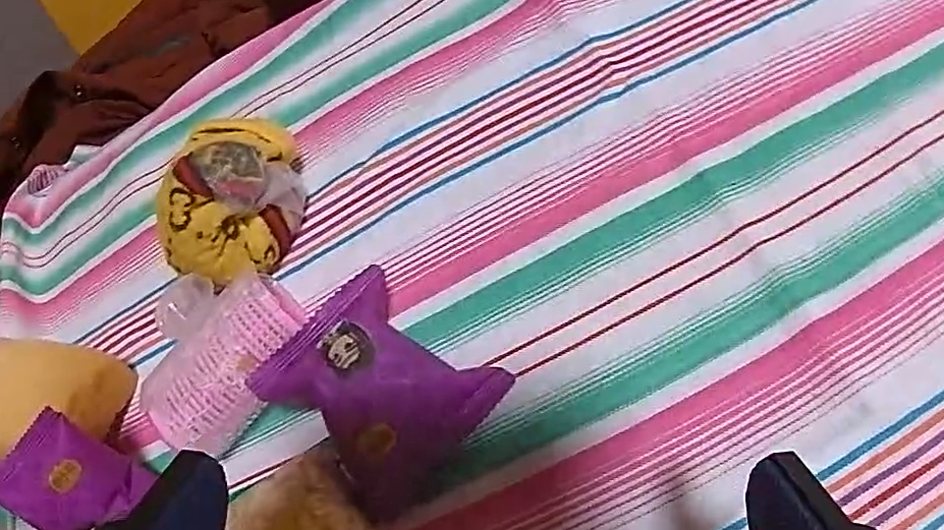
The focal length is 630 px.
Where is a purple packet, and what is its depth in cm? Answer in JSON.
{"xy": [399, 410], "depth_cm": 17.0}
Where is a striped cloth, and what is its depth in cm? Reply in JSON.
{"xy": [886, 149], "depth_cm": 17.8}
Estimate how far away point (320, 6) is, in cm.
29.6
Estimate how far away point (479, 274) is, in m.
0.208
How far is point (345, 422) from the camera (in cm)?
17.0
